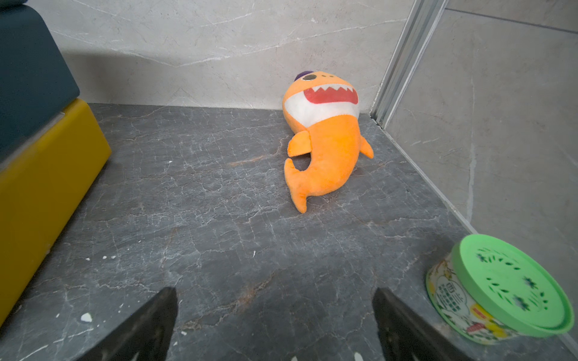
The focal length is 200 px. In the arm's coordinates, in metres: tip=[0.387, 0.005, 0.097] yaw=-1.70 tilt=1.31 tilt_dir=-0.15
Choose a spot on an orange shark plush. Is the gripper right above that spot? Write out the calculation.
Orange shark plush: at (320, 99)
Spot straight below the gripper: (274, 346)
Error right in the image ~ 0.050 m
Error up in the image ~ 0.243 m
Image right, in the arm's axes = (cos(yaw), sin(yaw)) = (cos(-1.70), sin(-1.70)) = (-0.129, -0.992)
Image up, in the arm's axes = (-sin(yaw), cos(yaw)) = (0.992, -0.129)
Move = error right * image right + error up * image up = 0.050 * (-0.129, -0.992) + 0.243 * (0.992, -0.129) = (0.235, -0.081) m
Goal = tip + move = (0.387, 0.005) + (0.235, -0.081) = (0.622, -0.076) m
Distance to move = sqrt(0.235**2 + (-0.081)**2) = 0.249 m
Lined up (within 0.02 m)? 0.249 >= 0.02, so no
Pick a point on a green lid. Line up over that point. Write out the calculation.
Green lid: at (508, 283)
Spot straight below the gripper: (274, 346)
Error right in the image ~ 0.173 m
Error up in the image ~ 0.030 m
Image right, in the arm's axes = (cos(yaw), sin(yaw)) = (cos(-1.70), sin(-1.70)) = (-0.129, -0.992)
Image up, in the arm's axes = (-sin(yaw), cos(yaw)) = (0.992, -0.129)
Move = error right * image right + error up * image up = 0.173 * (-0.129, -0.992) + 0.030 * (0.992, -0.129) = (0.007, -0.175) m
Goal = tip + move = (0.387, 0.005) + (0.007, -0.175) = (0.394, -0.170) m
Distance to move = sqrt(0.007**2 + (-0.175)**2) = 0.175 m
Lined up to begin with (within 0.02 m)? 0.175 >= 0.02, so no
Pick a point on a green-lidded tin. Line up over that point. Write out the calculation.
Green-lidded tin: at (494, 294)
Spot straight below the gripper: (274, 346)
Error right in the image ~ 0.154 m
Error up in the image ~ 0.023 m
Image right, in the arm's axes = (cos(yaw), sin(yaw)) = (cos(-1.70), sin(-1.70)) = (-0.129, -0.992)
Image up, in the arm's axes = (-sin(yaw), cos(yaw)) = (0.992, -0.129)
Move = error right * image right + error up * image up = 0.154 * (-0.129, -0.992) + 0.023 * (0.992, -0.129) = (0.003, -0.156) m
Goal = tip + move = (0.387, 0.005) + (0.003, -0.156) = (0.390, -0.151) m
Distance to move = sqrt(0.003**2 + (-0.156)**2) = 0.156 m
Lined up to begin with (within 0.02 m)? 0.156 >= 0.02, so no
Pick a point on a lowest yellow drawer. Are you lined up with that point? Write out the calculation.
Lowest yellow drawer: at (47, 178)
Spot straight below the gripper: (274, 346)
Error right in the image ~ -0.209 m
Error up in the image ~ 0.096 m
Image right, in the arm's axes = (cos(yaw), sin(yaw)) = (cos(-1.70), sin(-1.70)) = (-0.129, -0.992)
Image up, in the arm's axes = (-sin(yaw), cos(yaw)) = (0.992, -0.129)
Move = error right * image right + error up * image up = -0.209 * (-0.129, -0.992) + 0.096 * (0.992, -0.129) = (0.122, 0.195) m
Goal = tip + move = (0.387, 0.005) + (0.122, 0.195) = (0.509, 0.200) m
Distance to move = sqrt(0.122**2 + 0.195**2) = 0.230 m
Lined up (within 0.02 m)? 0.230 >= 0.02, so no
